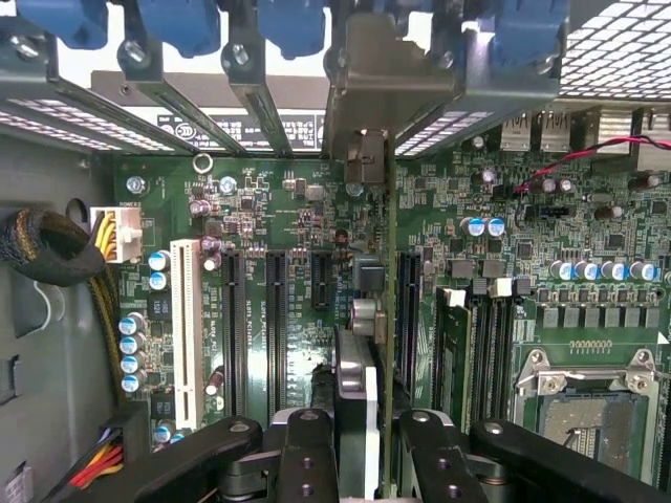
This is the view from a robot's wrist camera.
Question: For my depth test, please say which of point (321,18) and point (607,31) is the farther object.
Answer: point (607,31)

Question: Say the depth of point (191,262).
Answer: about 18.0cm

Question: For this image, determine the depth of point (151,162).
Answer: about 18.6cm

